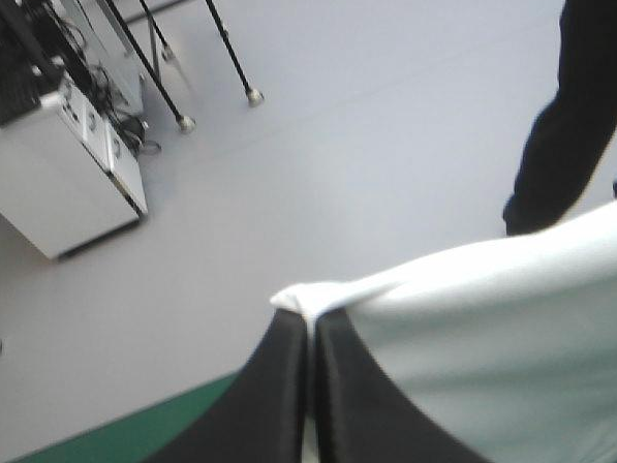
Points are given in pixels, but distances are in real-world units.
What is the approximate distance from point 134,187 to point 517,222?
5.106 feet

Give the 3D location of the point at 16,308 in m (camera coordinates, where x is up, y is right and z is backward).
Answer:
(-0.303, -1.156, -2.062)

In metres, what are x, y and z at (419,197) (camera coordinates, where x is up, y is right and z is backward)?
(0.120, 0.394, -1.818)

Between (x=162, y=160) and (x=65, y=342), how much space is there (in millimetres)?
988

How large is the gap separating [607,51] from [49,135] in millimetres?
1674

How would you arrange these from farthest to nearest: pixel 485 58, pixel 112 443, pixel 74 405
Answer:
pixel 485 58 → pixel 74 405 → pixel 112 443

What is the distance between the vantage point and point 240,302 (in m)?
1.74

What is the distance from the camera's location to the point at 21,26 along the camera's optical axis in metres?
1.69

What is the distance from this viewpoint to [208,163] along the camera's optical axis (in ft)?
7.75

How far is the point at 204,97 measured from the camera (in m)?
2.82

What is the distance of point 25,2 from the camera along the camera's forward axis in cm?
206.8

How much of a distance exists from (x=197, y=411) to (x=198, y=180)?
74.01 inches

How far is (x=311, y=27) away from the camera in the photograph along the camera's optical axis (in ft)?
9.95

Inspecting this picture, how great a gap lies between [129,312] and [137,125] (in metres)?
1.19

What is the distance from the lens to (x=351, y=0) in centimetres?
310.9

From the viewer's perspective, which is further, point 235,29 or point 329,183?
point 235,29

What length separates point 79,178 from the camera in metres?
1.92

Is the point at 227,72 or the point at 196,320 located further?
the point at 227,72

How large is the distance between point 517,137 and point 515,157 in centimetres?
11.2

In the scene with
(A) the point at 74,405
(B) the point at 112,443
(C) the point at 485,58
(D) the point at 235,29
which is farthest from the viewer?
(D) the point at 235,29

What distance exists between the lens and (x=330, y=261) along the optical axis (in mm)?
1741

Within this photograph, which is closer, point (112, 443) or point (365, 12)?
point (112, 443)

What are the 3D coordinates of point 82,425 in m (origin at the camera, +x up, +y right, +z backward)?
(-0.593, -0.694, -1.617)
